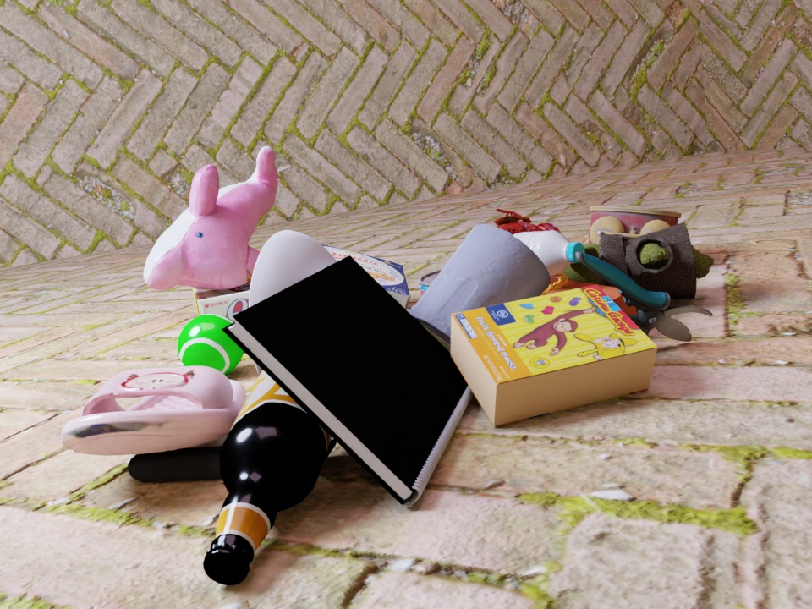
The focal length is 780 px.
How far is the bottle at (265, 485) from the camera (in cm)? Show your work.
Edge pixels: (298, 404), (209, 576)
Actual size ~ 11.6 cm
Size in pixels = sqrt((298 - 209)**2 + (576 - 404)**2) = 194 px
Distance from the camera = focal length * actual size / size in pixels = 780 * 11.6 / 194 = 46.6 cm
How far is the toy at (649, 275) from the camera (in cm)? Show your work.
Edge pixels: (584, 244), (708, 270)
Actual size ~ 13.6 cm
Size in pixels = sqrt((708 - 584)**2 + (270 - 244)**2) = 127 px
Distance from the camera = focal length * actual size / size in pixels = 780 * 13.6 / 127 = 83.5 cm
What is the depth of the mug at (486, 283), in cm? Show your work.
Edge pixels: (522, 241), (442, 343)
Actual size ~ 11.5 cm
Size in pixels = sqrt((522 - 442)**2 + (343 - 241)**2) = 130 px
Distance from the camera = focal length * actual size / size in pixels = 780 * 11.5 / 130 = 69.0 cm
